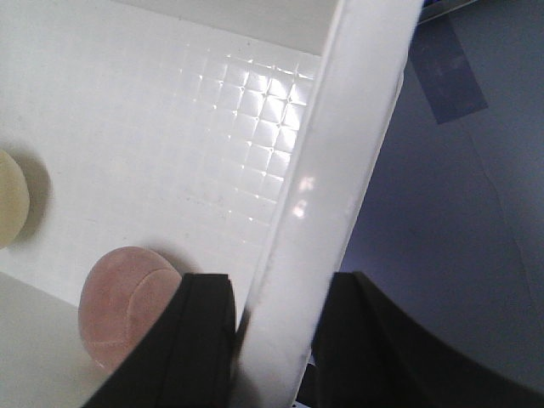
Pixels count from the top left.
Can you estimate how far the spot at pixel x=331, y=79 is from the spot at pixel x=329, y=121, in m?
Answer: 0.008 metres
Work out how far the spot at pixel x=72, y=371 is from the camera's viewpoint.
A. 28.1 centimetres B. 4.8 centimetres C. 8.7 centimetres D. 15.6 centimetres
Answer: A
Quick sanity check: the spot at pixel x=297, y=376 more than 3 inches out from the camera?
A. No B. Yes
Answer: B
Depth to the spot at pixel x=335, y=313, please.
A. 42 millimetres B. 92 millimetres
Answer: B
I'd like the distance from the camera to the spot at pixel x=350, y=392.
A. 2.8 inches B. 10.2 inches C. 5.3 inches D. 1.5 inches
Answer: A
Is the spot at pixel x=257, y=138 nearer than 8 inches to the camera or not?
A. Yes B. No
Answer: B
